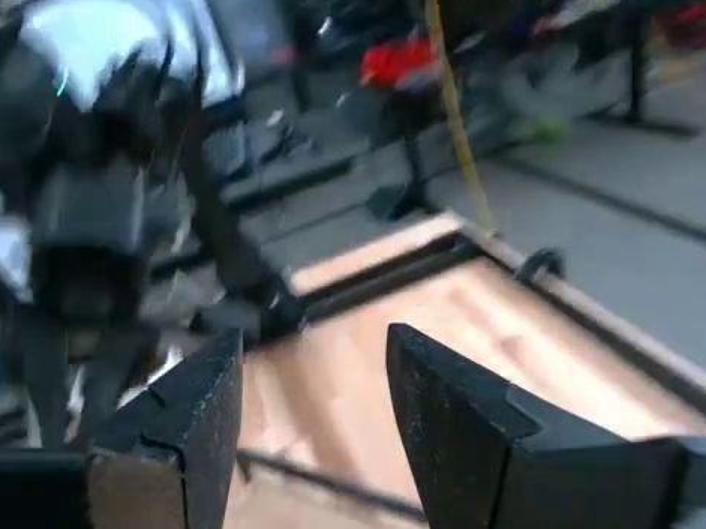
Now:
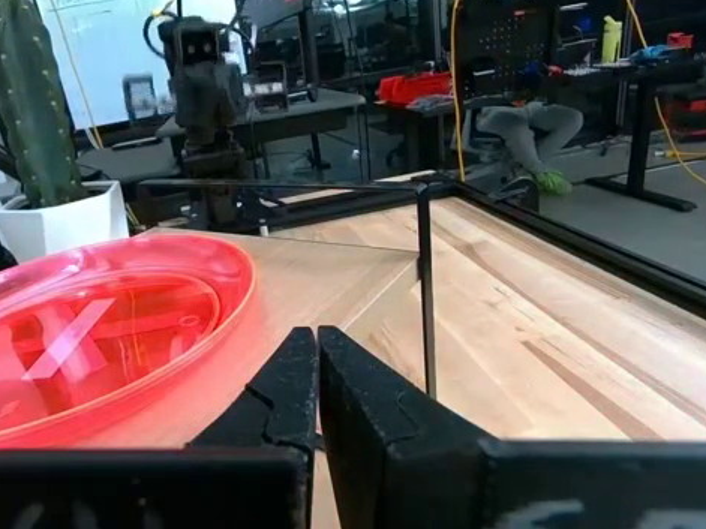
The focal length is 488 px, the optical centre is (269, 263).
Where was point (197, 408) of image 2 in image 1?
out of view
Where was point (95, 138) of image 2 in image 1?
hidden
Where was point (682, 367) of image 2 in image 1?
out of view
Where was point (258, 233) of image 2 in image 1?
[299, 329]
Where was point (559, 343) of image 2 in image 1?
hidden
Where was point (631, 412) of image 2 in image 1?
out of view
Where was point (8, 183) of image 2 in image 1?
hidden
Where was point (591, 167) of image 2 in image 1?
[588, 99]
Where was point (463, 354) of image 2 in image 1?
hidden
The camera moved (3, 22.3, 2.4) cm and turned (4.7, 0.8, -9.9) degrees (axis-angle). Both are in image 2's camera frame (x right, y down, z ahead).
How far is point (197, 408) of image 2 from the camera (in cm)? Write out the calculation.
Same point in image 1: out of view, so can't triangulate
Depth: about 15.0 cm
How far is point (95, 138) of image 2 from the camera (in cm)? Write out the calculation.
Same point in image 1: hidden, so can't triangulate
Depth: about 333.6 cm
